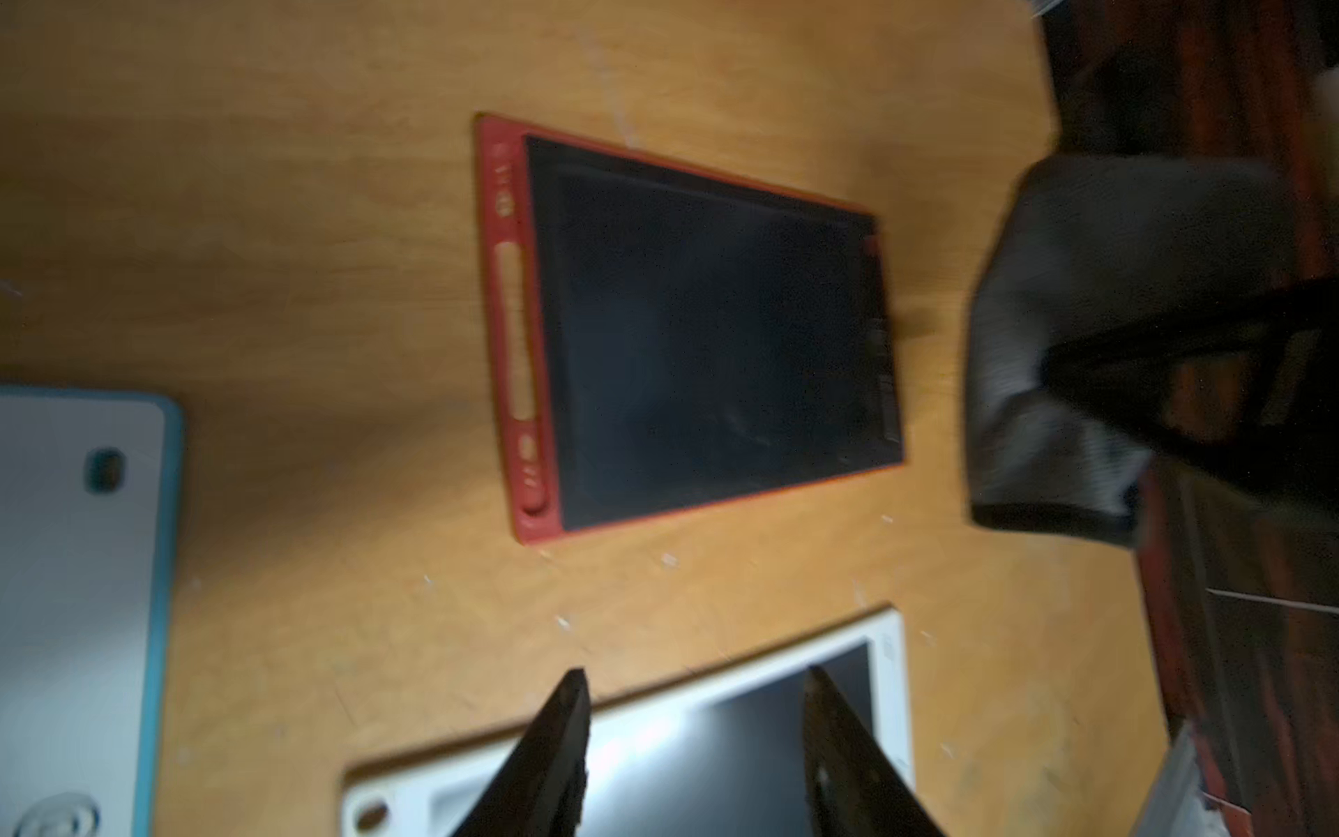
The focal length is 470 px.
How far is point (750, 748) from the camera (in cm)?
20.6
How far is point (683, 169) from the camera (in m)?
0.21
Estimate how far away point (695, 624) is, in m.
0.20
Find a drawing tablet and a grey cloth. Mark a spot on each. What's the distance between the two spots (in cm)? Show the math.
Drawing tablet: at (690, 347), depth ≈ 20.6 cm
Grey cloth: at (1164, 257), depth ≈ 16.7 cm
Difference across the image ≈ 17.1 cm
Depth difference = 20.6 - 16.7 = 3.9 cm
Total distance = sqrt(difference across the image^2 + depth difference^2) = sqrt(17.1^2 + 3.9^2) = 17.5 cm
